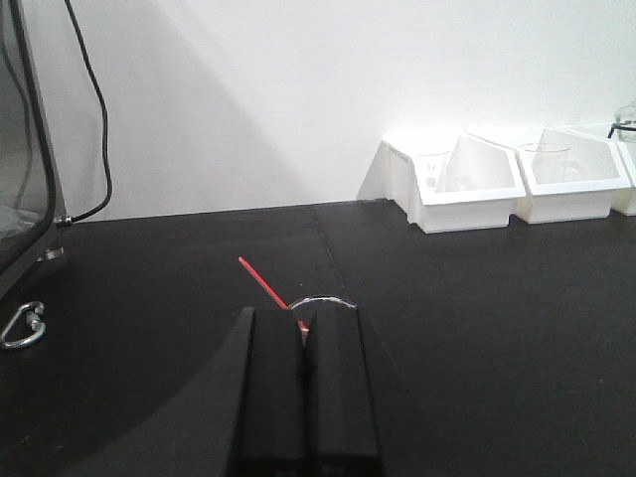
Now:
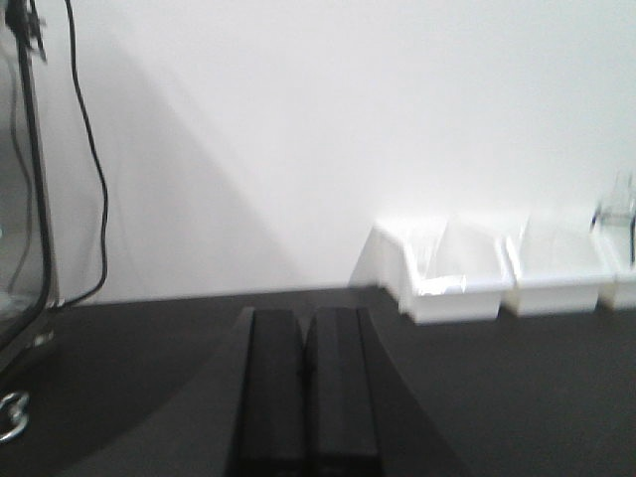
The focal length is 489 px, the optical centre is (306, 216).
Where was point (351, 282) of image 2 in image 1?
[359, 196]
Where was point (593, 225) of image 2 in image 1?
[611, 136]
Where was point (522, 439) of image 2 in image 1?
[530, 337]
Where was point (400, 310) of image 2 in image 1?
[409, 221]
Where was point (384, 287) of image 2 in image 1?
[392, 199]
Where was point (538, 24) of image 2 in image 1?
out of view
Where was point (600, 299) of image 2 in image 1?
[614, 204]
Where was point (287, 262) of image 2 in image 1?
[294, 179]
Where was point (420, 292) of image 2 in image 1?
[430, 203]
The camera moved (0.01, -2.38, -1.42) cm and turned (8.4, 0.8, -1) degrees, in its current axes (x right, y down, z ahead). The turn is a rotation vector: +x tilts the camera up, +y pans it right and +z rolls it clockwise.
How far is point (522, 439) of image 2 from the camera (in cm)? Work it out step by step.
Same point in image 1: (530, 337)
Lens distortion: small
Without the rotation = (530, 337) rotated by (-8.4, -0.8, 1) degrees = (530, 420)
Shift in y = 420 - 439 = -19 px
Pixels from centre = 420 - 216 = 204 px
Depth = (focal length * move down - pixels from centre * move ahead) / shift = (489 * (-2.38) - 204 * (-1.42)) / (-19) = (-1163.82 - (-289.68)) / (-19) = -874.14 / (-19) = 46.0 cm
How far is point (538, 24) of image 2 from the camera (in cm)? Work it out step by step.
Same point in image 1: out of view, so can't triangulate
Depth by eye: about 90.4 cm
